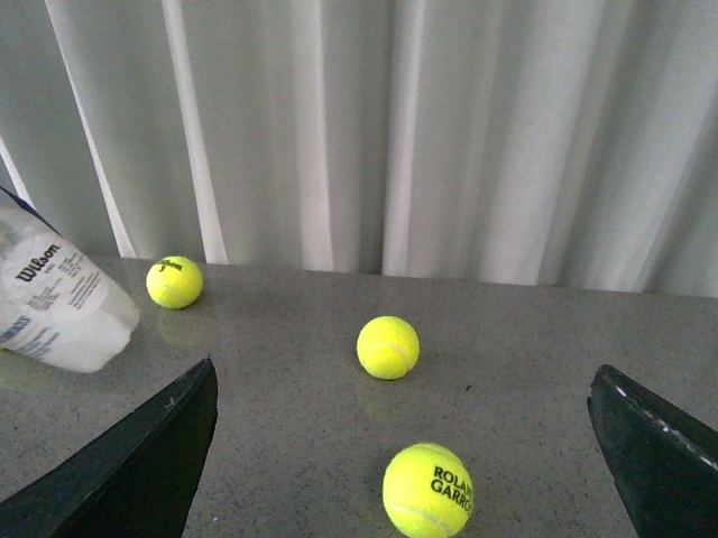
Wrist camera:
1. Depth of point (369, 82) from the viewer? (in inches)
22.8 inches.
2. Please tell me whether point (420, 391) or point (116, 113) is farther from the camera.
Point (116, 113).
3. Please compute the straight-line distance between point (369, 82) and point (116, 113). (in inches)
13.6 inches.
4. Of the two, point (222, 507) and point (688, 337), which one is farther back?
Point (688, 337).
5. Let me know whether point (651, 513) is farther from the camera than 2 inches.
Yes.
